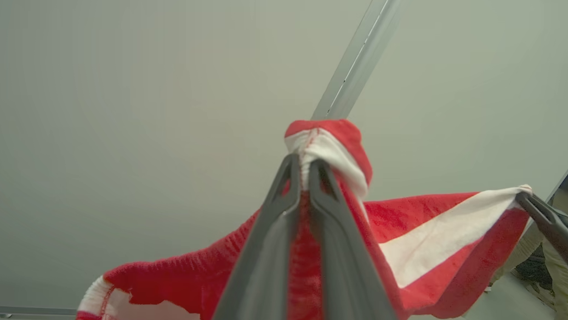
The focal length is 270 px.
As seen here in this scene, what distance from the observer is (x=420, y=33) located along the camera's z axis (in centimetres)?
50.2

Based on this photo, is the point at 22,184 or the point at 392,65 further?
the point at 392,65

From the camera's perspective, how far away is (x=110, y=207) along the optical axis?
0.465 metres

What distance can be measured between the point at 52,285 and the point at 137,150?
306mm

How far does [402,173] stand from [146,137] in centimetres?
56.2

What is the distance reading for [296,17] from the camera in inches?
17.10

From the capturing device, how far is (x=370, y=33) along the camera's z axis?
481 millimetres

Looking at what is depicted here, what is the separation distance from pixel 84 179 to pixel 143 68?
0.203 meters

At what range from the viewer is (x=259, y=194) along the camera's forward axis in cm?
55.8

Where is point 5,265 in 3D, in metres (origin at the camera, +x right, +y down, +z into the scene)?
(-0.468, 0.177, 0.446)

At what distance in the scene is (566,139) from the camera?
2.703ft

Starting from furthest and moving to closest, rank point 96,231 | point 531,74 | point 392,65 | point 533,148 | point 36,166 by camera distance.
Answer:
1. point 533,148
2. point 531,74
3. point 392,65
4. point 96,231
5. point 36,166

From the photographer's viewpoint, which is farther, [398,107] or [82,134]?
[398,107]

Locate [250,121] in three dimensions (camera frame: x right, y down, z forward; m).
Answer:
(-0.059, -0.071, 0.486)

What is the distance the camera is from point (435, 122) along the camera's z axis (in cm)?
61.5

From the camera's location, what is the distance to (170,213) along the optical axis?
1.664ft

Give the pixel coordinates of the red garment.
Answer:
(437, 243)

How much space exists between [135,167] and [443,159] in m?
0.698
